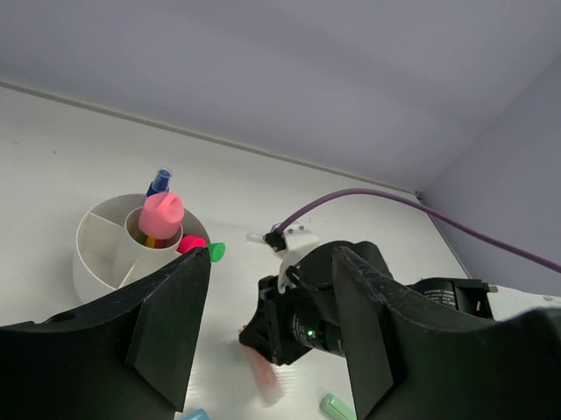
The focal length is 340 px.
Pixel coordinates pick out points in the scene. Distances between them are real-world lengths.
What's the spatial distance between point (471, 362) and point (403, 89)? Tell me briefly.
Answer: It's about 86.0 cm.
Checking: how far is point (471, 362) from my camera right now? Tell me briefly.
Answer: Depth: 4.4 cm.
Is it more than 4 cm from the camera to point (413, 383)?
Answer: Yes
Judging by depth only, is point (110, 129) nearer to the viewer than point (348, 119)?
Answer: Yes
Compute the depth of point (271, 17) in camera coordinates. Tell me briefly.
Answer: 62.4 cm or so.
What's farther from the viewpoint: point (100, 165) or point (403, 89)? Tell me briefly.
Answer: Point (403, 89) is further.
how far is it point (348, 119) to point (110, 129)
Tell me briefly.
Answer: About 52.5 cm apart.
Work out how far point (271, 17) is from point (100, 165). Tell me briefly.
Answer: Around 40.0 cm.
